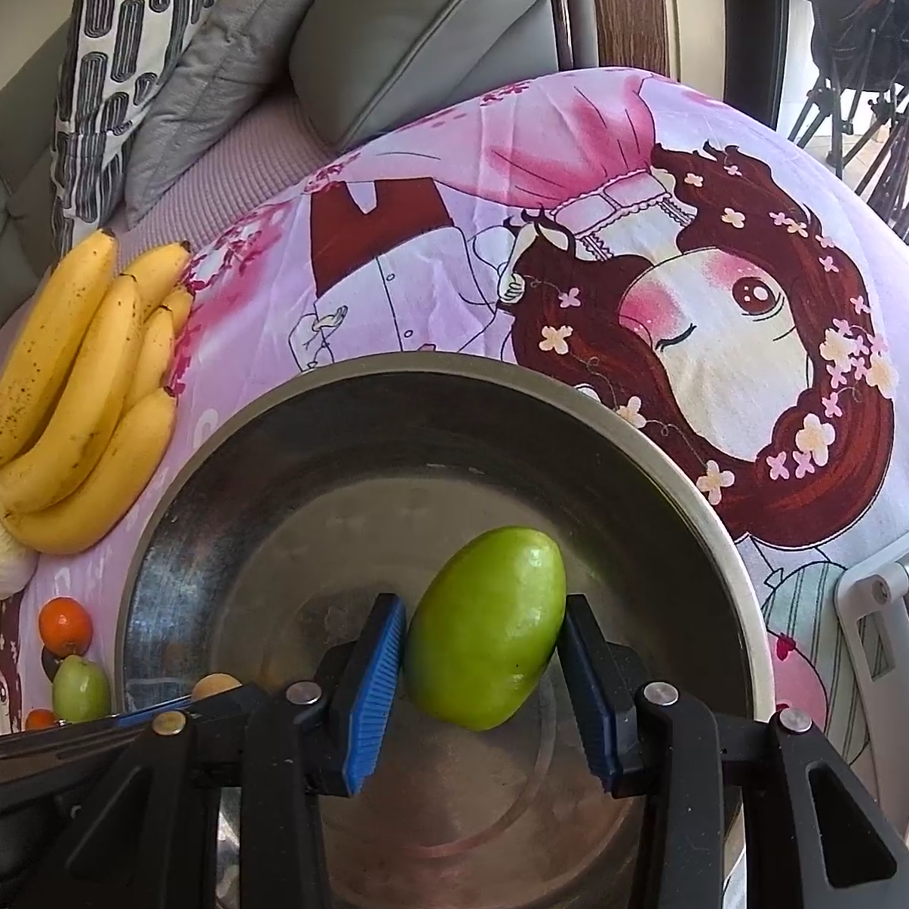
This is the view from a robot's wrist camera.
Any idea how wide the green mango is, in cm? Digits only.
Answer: 3.5
